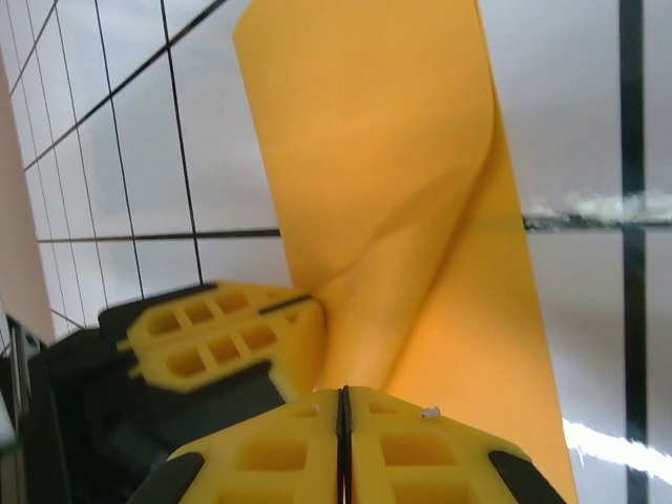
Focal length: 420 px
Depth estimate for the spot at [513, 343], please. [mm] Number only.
107
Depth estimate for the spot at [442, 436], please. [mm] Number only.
67
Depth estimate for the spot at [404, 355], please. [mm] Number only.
133
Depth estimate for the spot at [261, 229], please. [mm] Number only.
180
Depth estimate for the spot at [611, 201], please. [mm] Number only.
86
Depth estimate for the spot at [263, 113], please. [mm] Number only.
166
